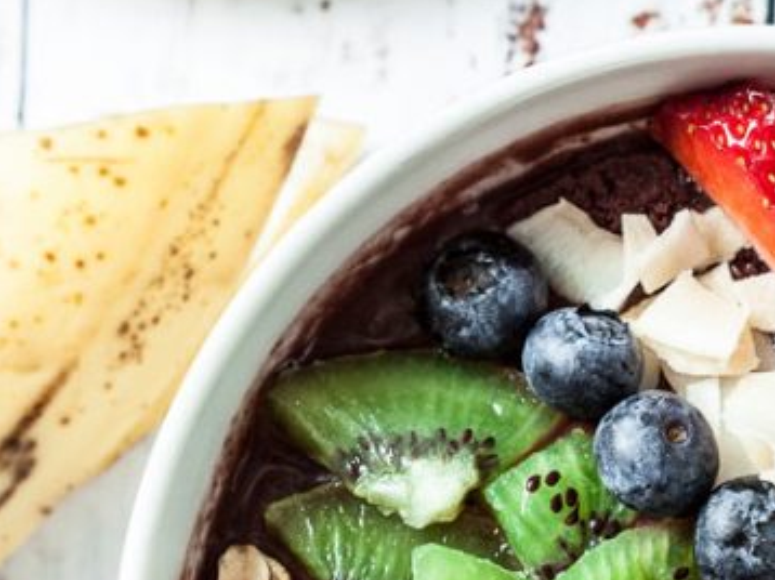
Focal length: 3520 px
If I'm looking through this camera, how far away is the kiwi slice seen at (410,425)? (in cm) 42.8
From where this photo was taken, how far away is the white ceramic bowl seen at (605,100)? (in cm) 42.3
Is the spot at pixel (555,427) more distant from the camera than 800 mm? no
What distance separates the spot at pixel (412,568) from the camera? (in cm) 42.5
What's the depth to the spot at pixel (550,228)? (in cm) 43.3
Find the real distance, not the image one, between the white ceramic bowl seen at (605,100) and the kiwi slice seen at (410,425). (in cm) 4.6
